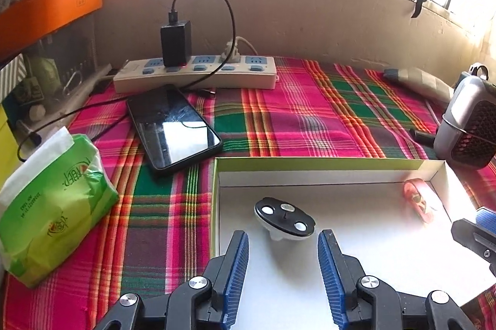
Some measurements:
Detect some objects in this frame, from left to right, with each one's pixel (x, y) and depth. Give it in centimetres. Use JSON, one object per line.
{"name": "black smartphone", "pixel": [174, 137], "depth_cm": 22.6}
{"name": "black power adapter", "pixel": [175, 36], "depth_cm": 26.9}
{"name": "white power strip", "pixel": [257, 72], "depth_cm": 31.6}
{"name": "black and white plug", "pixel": [282, 219], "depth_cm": 16.6}

